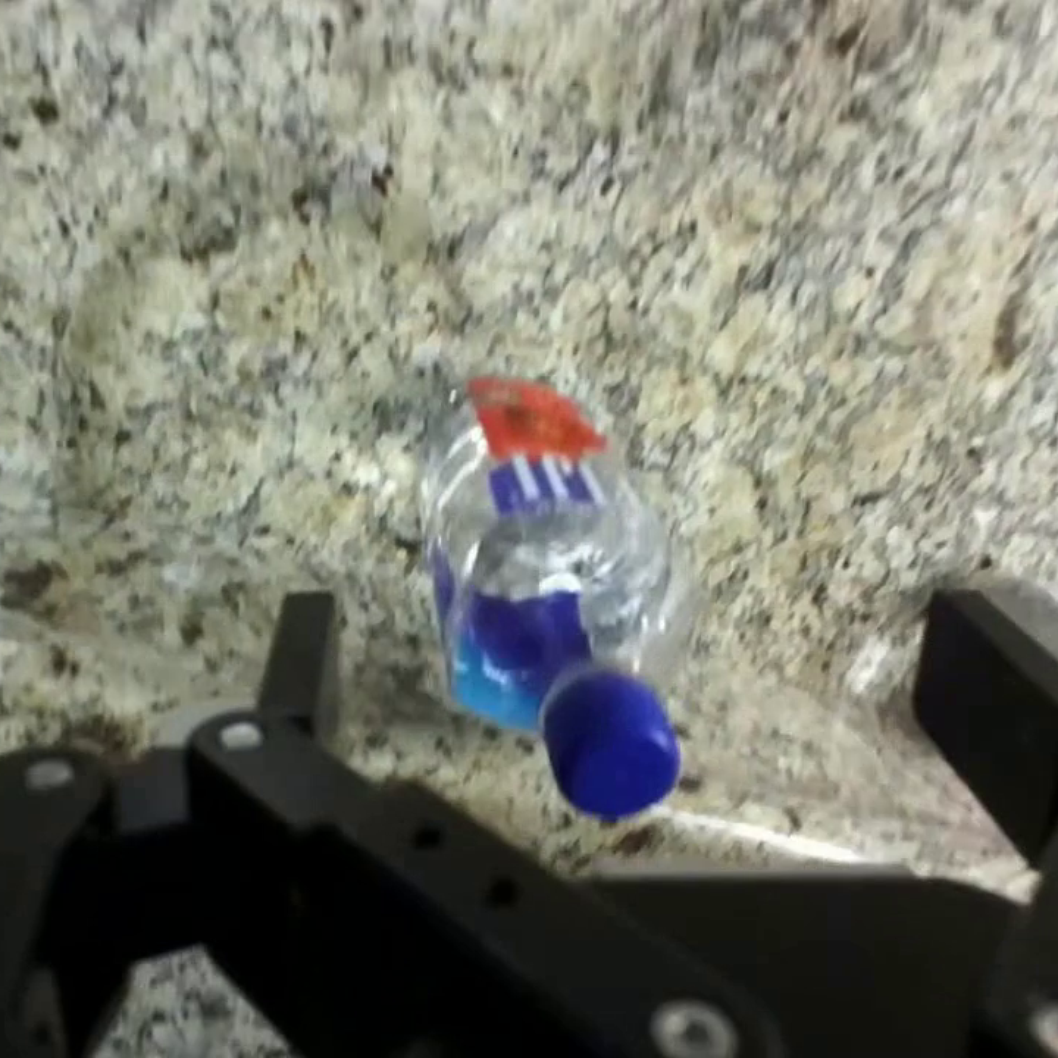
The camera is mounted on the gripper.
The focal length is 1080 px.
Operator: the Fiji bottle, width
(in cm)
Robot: 6.8 centimetres.
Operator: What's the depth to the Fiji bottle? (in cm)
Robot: 29.1 centimetres.
